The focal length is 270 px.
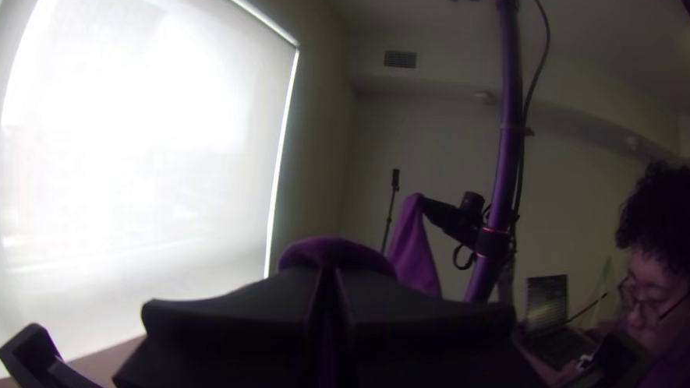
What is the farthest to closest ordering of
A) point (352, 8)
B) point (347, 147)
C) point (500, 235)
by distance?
point (347, 147)
point (352, 8)
point (500, 235)

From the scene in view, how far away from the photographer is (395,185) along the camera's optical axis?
1.49m

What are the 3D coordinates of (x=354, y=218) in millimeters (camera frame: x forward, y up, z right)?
(2206, -201, 78)

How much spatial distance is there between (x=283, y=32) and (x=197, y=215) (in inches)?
37.82

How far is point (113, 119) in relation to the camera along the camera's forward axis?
0.53 meters

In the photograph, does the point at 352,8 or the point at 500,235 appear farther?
the point at 352,8

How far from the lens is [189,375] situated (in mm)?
30

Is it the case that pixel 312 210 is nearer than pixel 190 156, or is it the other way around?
pixel 190 156

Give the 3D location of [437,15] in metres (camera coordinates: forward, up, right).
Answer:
(1.392, 1.147, 0.623)

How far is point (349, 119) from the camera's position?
2078 mm

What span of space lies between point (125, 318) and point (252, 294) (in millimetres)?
1001

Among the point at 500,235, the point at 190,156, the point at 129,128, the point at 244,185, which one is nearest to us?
the point at 500,235

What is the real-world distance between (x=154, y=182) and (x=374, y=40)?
173.5 centimetres

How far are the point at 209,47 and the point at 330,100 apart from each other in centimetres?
102.4

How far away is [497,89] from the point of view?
147.8cm

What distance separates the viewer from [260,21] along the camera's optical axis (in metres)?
0.99

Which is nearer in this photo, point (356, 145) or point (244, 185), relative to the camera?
point (244, 185)

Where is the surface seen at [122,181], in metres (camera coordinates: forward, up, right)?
(0.602, 0.036, -0.665)

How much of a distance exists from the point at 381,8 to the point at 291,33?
679 millimetres

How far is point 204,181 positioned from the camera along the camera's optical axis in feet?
3.06

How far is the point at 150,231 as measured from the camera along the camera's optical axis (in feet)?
2.38

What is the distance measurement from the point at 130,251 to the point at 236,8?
1.00 meters

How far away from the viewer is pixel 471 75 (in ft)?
5.01
